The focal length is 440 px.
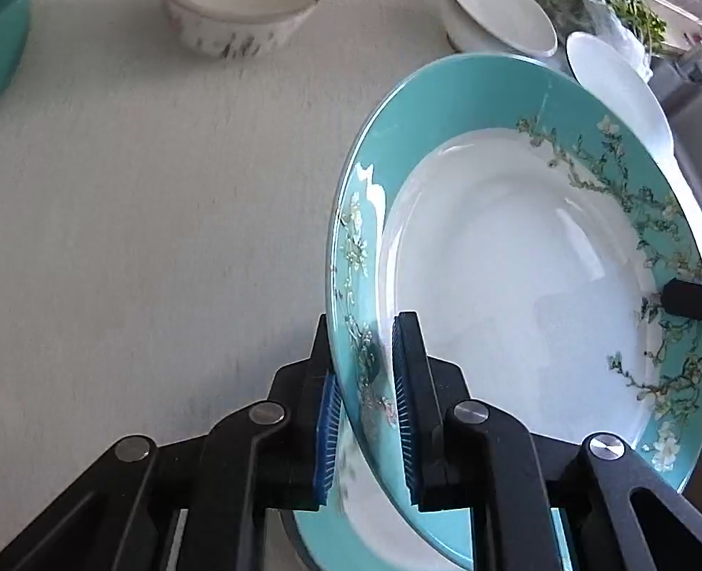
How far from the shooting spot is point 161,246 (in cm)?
24.1

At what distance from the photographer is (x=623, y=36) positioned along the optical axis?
0.42 meters

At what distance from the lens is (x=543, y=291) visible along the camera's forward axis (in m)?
0.17

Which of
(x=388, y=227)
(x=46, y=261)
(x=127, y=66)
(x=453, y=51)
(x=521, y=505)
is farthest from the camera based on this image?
(x=453, y=51)

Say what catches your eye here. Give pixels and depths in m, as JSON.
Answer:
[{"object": "counter", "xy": [131, 221], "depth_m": 0.239}, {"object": "wide white bowl", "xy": [617, 86], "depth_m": 0.416}, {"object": "teal floral plate", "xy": [525, 257], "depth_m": 0.168}]

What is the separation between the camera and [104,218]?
23.3 centimetres

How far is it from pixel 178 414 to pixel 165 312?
5.7cm

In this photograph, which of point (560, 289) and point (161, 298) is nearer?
point (560, 289)

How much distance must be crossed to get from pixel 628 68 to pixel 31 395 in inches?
25.72

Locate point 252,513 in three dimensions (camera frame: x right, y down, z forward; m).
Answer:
(-0.014, 0.033, 0.057)

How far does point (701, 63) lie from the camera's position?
2.423ft

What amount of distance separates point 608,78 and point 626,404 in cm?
42.7

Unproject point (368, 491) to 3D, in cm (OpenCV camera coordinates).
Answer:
(0.9, 11.4, 22.6)

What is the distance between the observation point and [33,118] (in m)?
0.23

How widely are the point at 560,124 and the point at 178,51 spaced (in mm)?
274

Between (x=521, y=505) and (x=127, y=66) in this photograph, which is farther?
(x=127, y=66)

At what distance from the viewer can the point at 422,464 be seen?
0.239 feet

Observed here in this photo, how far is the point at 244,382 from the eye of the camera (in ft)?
0.78
